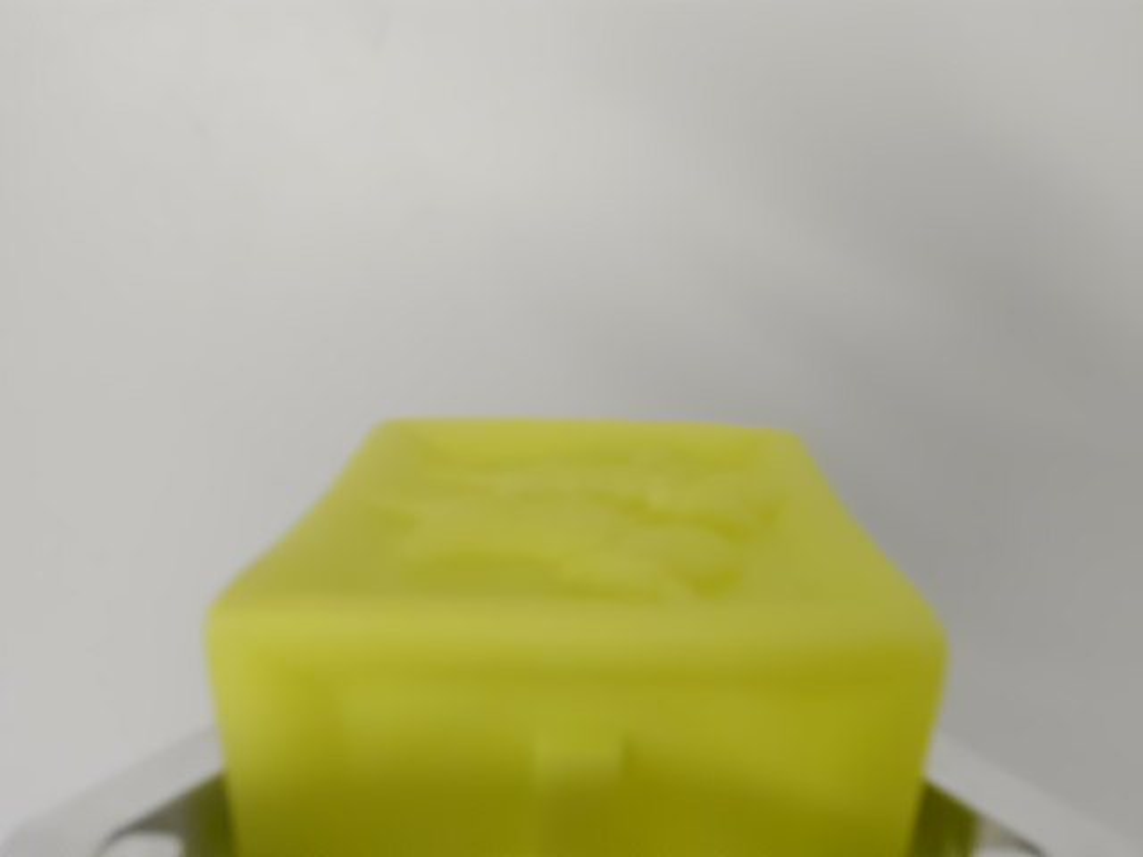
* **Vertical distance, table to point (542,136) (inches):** 0
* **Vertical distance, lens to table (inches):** 14
